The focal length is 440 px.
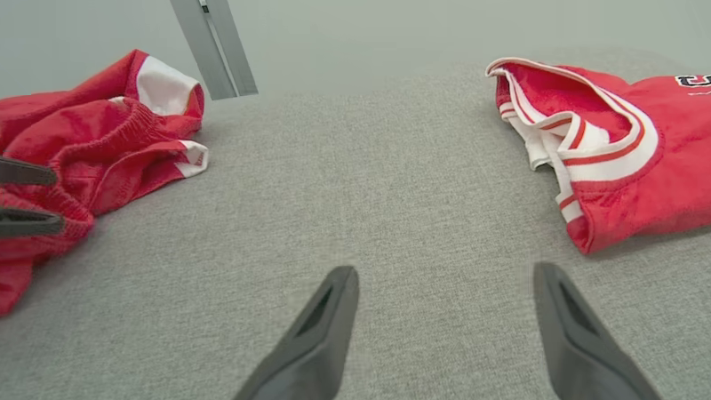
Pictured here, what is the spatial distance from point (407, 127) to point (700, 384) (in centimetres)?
24.9

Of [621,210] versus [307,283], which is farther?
[307,283]

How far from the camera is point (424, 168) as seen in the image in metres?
0.29

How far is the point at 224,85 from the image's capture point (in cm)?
79.2

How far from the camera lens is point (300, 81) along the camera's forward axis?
786mm

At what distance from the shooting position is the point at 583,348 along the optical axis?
0.07 m

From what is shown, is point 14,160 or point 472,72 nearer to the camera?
point 14,160

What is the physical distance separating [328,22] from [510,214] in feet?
1.94

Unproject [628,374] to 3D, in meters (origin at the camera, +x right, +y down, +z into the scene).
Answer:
(0.046, 0.029, 0.065)

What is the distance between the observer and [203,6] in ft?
2.39

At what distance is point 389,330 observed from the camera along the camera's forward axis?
0.20 metres

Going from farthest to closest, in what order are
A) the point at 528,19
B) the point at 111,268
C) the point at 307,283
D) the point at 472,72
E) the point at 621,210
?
1. the point at 528,19
2. the point at 472,72
3. the point at 111,268
4. the point at 307,283
5. the point at 621,210

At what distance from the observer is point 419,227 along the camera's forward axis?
24.4 cm

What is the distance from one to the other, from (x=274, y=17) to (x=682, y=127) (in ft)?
2.09

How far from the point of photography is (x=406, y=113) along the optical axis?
359 mm

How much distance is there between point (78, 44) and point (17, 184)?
58.2cm

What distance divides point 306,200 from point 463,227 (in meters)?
0.10

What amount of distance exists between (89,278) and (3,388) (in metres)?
0.06

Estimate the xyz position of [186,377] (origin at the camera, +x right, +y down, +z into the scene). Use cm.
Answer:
(-7.3, 7.7, 19.7)

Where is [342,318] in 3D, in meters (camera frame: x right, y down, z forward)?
(-0.003, 0.025, 0.092)

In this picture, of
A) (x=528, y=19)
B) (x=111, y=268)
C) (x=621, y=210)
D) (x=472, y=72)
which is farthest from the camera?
(x=528, y=19)

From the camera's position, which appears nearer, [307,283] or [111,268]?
[307,283]

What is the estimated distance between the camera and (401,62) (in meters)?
0.77
